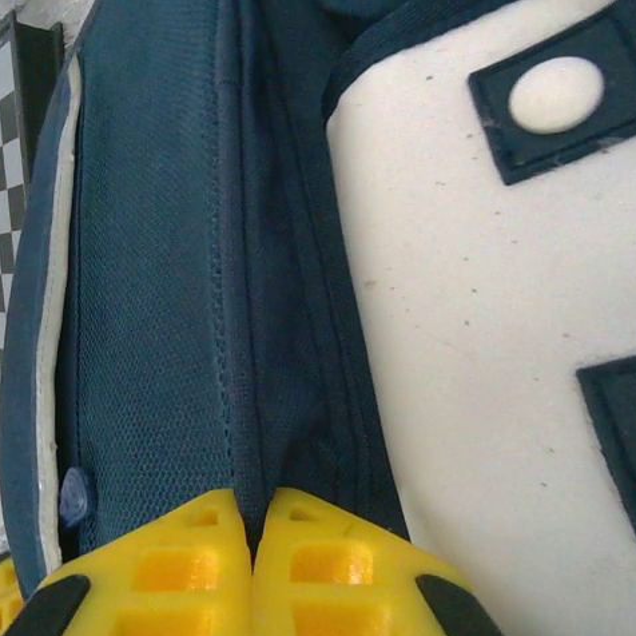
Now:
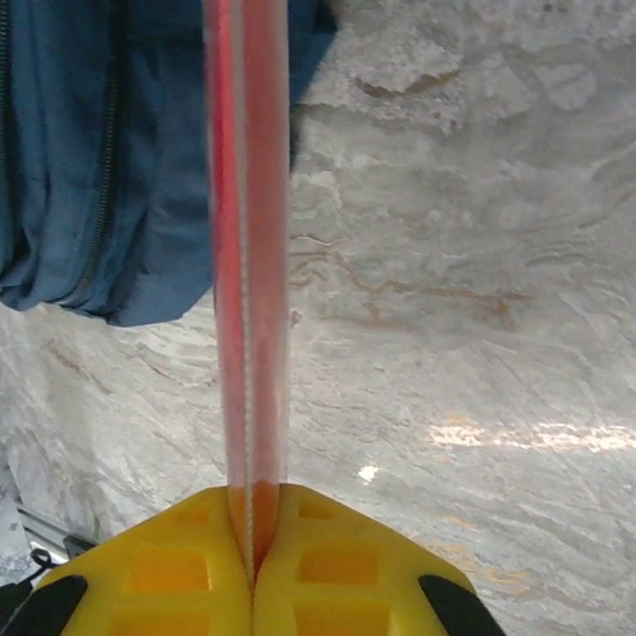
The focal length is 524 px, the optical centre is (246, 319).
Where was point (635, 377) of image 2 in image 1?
out of view
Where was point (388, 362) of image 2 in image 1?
out of view
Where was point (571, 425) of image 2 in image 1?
out of view
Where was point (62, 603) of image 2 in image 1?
on the gripper
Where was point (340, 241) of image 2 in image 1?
out of view
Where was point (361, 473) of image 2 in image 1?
out of view
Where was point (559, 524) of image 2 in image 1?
out of view
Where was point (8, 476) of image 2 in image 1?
hidden
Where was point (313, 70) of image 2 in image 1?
out of view
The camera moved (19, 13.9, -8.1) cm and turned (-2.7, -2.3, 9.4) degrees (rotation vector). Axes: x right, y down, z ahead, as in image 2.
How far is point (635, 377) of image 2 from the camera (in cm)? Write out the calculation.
In image 1: out of view, so can't triangulate
Depth ≈ 15.4 cm
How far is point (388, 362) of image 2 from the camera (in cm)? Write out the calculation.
In image 1: out of view, so can't triangulate
Depth ≈ 21.9 cm
